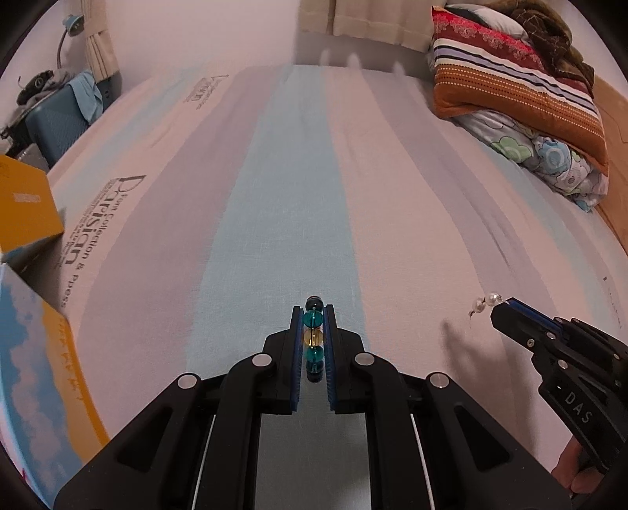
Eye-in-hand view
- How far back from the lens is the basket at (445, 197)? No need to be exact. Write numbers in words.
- can't see any basket
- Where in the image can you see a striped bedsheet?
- (283, 177)
